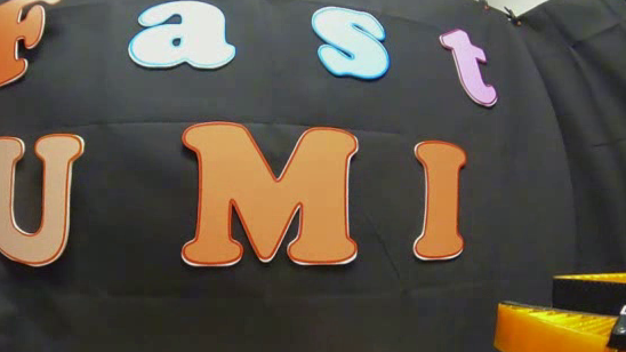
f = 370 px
[request] How far into the scene is point <162, 2>, counting from the camera (cm)? Use a full sentence.
[reply] Seen from the camera, point <162, 2> lies at a depth of 82.4 cm.
[request] what is distance of point <223, 119> to the camera
(Unit: cm) Use a full sentence.
[reply] The range from the camera to point <223, 119> is 80.3 cm.
[request] How far does point <75, 212> lie from the point of view of this shot (cm)? Use a full sentence.
[reply] Seen from the camera, point <75, 212> lies at a depth of 66.5 cm.
[request] Depth check: which is nearer the camera, point <143, 337> or point <229, 28>? Use a full sentence.
[reply] Between point <143, 337> and point <229, 28>, the one closer to the camera is point <143, 337>.
[request] What's the depth to point <331, 301> (cm)? Use a full sentence.
[reply] The z-distance from the camera to point <331, 301> is 81.0 cm.
[request] What depth does the camera see point <200, 109> at (cm)? Use a full sentence.
[reply] Along the camera's viewing axis, point <200, 109> is 79.4 cm out.
